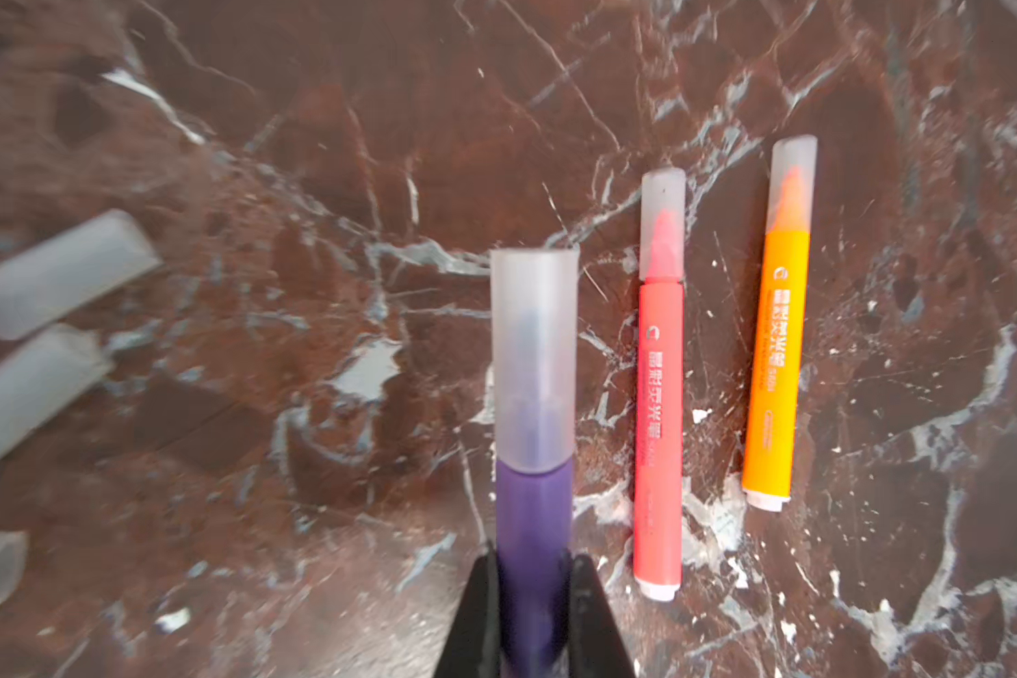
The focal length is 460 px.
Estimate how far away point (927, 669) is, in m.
0.199
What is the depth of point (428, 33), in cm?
15.3
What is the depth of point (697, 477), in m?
0.172
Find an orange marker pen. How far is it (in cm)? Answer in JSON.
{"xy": [769, 440], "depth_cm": 16.8}
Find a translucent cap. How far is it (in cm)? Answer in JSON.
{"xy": [532, 276], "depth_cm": 7.5}
